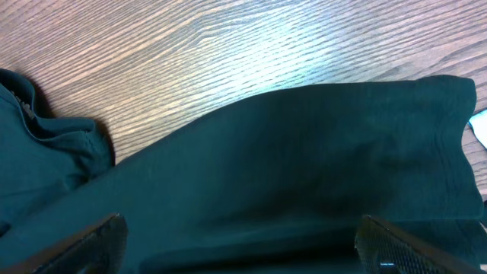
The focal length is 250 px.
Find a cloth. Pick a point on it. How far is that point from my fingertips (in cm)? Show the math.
Where the fingertips would meet: at (240, 226), depth ~ 9.5 cm
Cloth: at (242, 197), depth ~ 23.2 cm
Ahead = object depth - fingertip depth = 23.2 - 9.5 = 13.7 cm
Right of the fingertips ~ 0.1 cm
Down from the fingertips ~ 2.3 cm
Total distance = sqrt(ahead**2 + right**2 + down**2) = sqrt(13.7**2 + 0.1**2 + 2.3**2) = 13.9 cm
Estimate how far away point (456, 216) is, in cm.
18.2
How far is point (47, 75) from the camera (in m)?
0.270
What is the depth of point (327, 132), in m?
0.209
